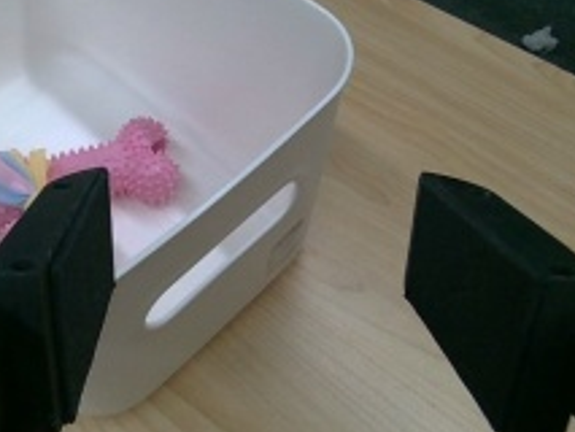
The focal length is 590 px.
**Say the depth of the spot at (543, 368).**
3.1 inches

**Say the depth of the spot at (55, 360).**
2.8 inches

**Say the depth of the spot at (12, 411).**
2.8 inches

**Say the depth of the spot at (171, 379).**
11.9 inches

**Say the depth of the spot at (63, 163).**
12.9 inches

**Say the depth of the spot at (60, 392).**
2.9 inches

